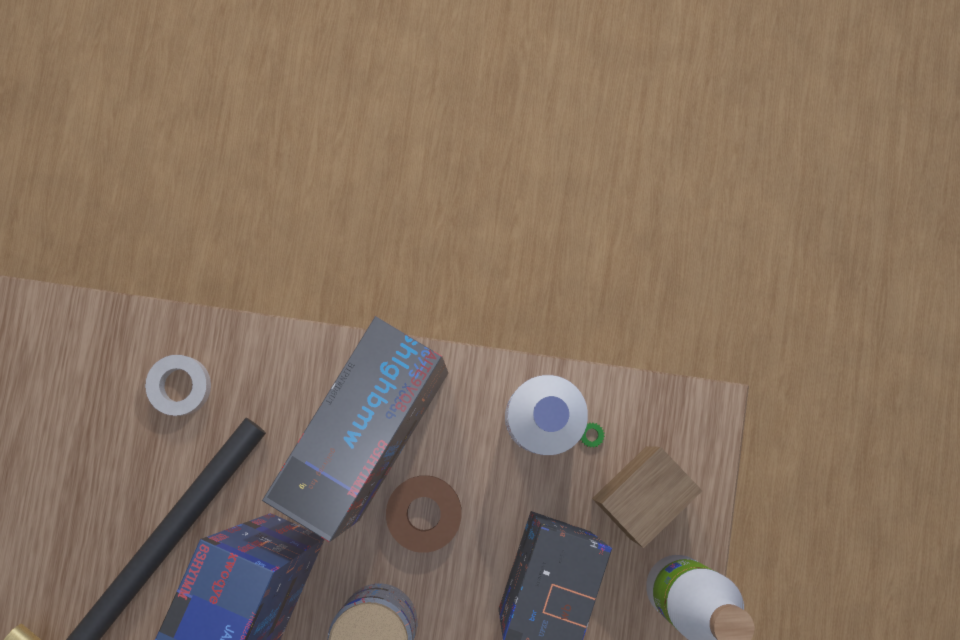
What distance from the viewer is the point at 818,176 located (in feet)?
6.005

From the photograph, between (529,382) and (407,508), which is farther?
(407,508)

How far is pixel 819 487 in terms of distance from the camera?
5.831 ft

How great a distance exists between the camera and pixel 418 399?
87.9cm

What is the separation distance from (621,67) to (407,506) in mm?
1041

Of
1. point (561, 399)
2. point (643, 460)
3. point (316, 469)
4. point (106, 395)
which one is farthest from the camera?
point (106, 395)

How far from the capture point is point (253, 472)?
42.10 inches

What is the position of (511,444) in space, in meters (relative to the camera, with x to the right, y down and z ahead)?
(0.030, 0.120, 1.074)

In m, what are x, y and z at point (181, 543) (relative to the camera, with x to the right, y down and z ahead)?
(-0.284, 0.213, 1.062)

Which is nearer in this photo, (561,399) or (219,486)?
(561,399)

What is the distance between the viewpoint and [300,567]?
952mm

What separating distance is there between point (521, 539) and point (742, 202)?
0.948 metres

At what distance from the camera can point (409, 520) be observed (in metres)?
1.065

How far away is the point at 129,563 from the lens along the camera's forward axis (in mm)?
1039

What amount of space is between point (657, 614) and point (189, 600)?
0.469 metres

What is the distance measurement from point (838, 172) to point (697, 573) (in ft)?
3.580

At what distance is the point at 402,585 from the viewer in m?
1.059

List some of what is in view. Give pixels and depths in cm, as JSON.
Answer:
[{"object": "bottle", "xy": [546, 415], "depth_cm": 93.0}]
